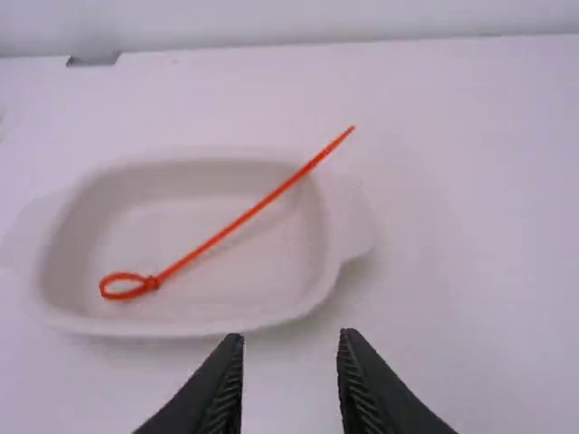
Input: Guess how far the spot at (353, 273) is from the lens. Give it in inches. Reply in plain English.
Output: The range from the camera to the spot at (353, 273) is 10.0 in.
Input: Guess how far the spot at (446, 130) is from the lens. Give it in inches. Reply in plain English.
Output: The range from the camera to the spot at (446, 130) is 13.9 in.
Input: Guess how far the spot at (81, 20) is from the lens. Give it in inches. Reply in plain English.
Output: The range from the camera to the spot at (81, 20) is 18.1 in.
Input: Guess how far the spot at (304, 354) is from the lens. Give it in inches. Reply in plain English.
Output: The range from the camera to the spot at (304, 354) is 8.6 in.
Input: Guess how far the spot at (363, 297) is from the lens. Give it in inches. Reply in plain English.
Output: The range from the camera to the spot at (363, 297) is 9.5 in.
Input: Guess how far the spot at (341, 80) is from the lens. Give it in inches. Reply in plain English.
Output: The range from the camera to the spot at (341, 80) is 16.4 in.
